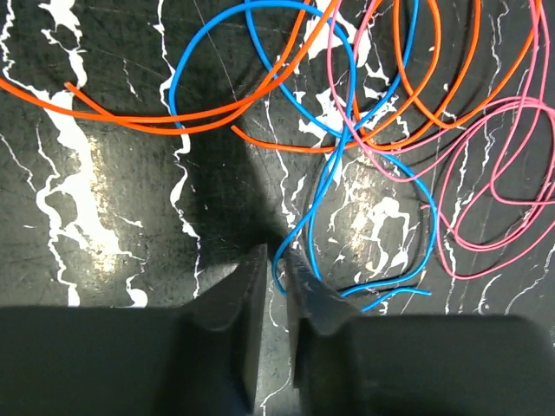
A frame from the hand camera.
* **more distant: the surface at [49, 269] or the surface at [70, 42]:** The surface at [49, 269]
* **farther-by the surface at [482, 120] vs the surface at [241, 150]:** 2.2 cm
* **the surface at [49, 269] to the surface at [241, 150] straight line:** 8.9 cm
